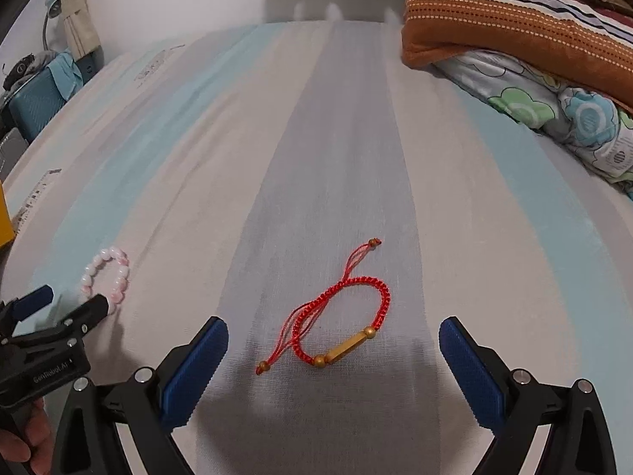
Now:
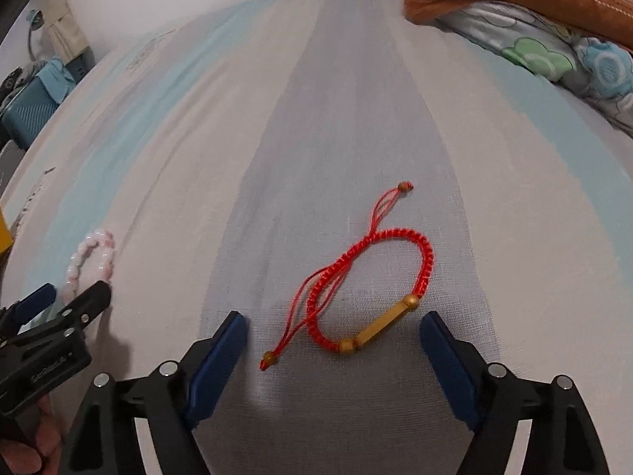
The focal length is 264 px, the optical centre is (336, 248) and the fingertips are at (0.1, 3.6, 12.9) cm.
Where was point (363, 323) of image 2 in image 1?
[334, 344]
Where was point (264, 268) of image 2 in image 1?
[262, 299]
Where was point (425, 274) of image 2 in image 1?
[382, 312]
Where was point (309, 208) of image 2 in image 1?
[298, 253]
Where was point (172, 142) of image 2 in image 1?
[183, 172]
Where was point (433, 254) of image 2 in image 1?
[390, 298]
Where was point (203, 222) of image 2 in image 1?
[211, 256]
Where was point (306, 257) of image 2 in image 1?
[294, 294]
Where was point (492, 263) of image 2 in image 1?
[439, 306]
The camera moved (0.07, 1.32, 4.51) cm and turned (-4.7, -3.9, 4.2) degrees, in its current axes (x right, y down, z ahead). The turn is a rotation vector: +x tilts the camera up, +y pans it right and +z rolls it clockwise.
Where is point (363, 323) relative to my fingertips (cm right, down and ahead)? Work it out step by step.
Match in image 1: (334, 344)
Lens distortion: small
Without the rotation = (334, 344) rotated by (4.7, 3.9, -4.2) degrees = (358, 320)
Disparity in x = 358 − 363 = -5 px, too small to triangulate
Depth ≈ 11.7 cm
Right of the camera = (x − centre x) × depth / focal length = (363 − 336) × 11.7 / 264 = 1.2 cm
Down from the camera = (y − centre y) × depth / focal length = (323 − 248) × 11.7 / 264 = 3.3 cm
Offset = (right, down, depth) − fingertips = (1.2, 3.3, 11.7) − (0.1, 3.6, 12.9) = (1.1, -0.3, -1.2) cm
Between the fingers? yes
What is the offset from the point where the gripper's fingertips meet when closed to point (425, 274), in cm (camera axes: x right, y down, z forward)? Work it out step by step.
Match in image 1: (382, 312)
Lens distortion: too large to triangulate
Depth ≈ 12.4 cm
Right of the camera ≈ 4.4 cm
Down from the camera ≈ 1.3 cm
Offset = (right, down, depth) − fingertips = (4.4, 1.3, 12.4) − (0.1, 3.6, 12.9) = (4.3, -2.3, -0.5) cm
Between the fingers? no
